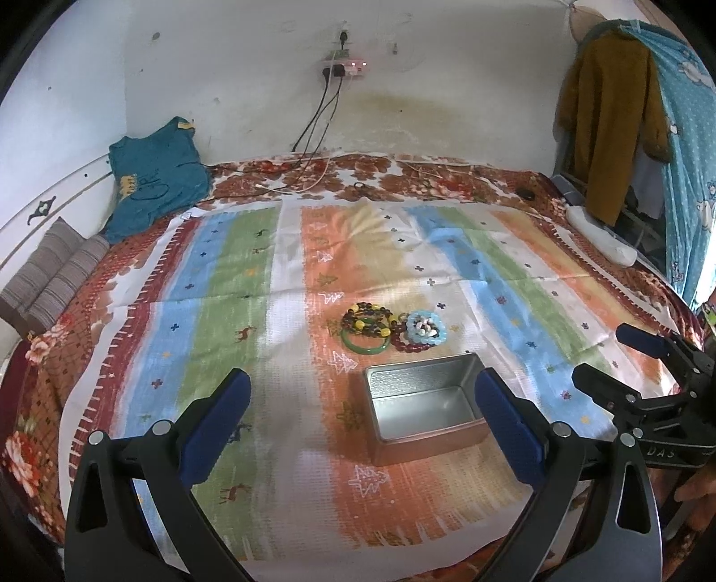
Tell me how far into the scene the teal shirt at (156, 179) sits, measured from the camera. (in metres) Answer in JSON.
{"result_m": 0.682}
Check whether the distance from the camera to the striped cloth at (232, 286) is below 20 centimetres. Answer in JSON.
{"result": false}
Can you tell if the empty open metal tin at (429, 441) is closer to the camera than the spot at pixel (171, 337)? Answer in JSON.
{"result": true}
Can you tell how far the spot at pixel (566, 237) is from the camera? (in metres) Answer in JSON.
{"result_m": 0.819}
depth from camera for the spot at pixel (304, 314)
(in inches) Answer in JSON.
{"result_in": 16.6}
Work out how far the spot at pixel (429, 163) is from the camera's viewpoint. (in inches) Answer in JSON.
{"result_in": 41.1}
